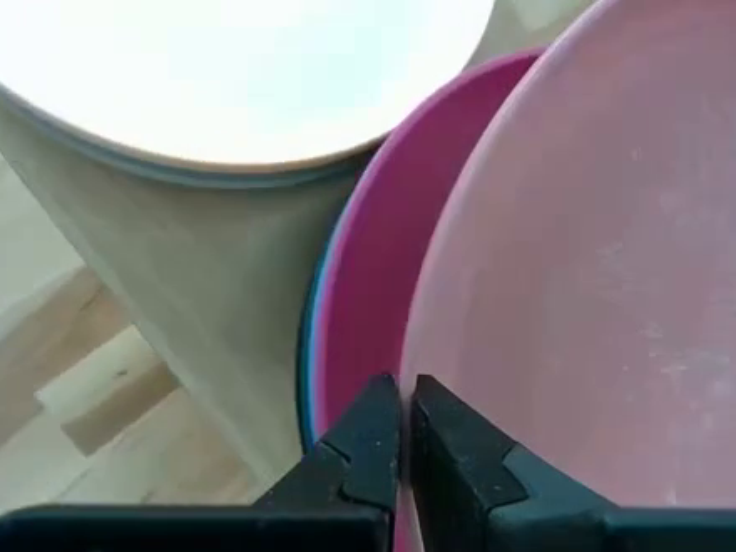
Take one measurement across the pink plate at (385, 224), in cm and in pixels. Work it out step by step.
Actual size ≈ 11.0 cm
Edge pixels: (312, 423), (466, 72)
Size in pixels = √((466 - 312)² + (423 - 72)²) = 383 px
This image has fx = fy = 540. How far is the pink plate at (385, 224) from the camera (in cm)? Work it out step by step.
Distance = focal length × actual size / size in pixels = 540 × 11.0 / 383 = 15.5 cm
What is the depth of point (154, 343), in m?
0.169
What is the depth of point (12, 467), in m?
0.276
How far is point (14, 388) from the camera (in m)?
0.281
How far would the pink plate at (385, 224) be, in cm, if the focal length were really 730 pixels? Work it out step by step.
Distance = focal length × actual size / size in pixels = 730 × 11.0 / 383 = 21.0 cm
